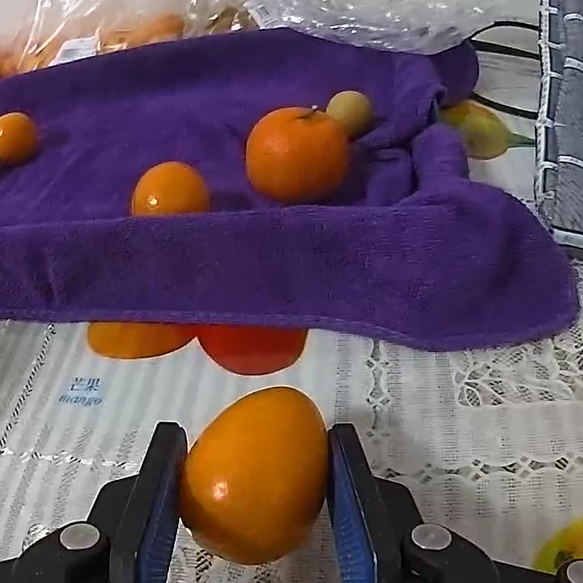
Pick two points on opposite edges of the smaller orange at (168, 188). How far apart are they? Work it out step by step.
Physical size: about 2.8 cm
Edges: (133, 191), (206, 185)
Apparent size = sqrt((206 - 133)^2 + (191 - 185)^2) = 73 px
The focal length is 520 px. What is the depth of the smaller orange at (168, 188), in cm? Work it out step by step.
Distance from the camera = focal length * physical size / apparent size = 520 * 2.8 / 73 = 19.9 cm
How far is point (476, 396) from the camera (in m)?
0.143
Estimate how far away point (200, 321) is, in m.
0.181
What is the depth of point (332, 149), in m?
0.194
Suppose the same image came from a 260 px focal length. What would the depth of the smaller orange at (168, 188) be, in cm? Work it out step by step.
Distance from the camera = focal length * physical size / apparent size = 260 * 2.8 / 73 = 10.0 cm
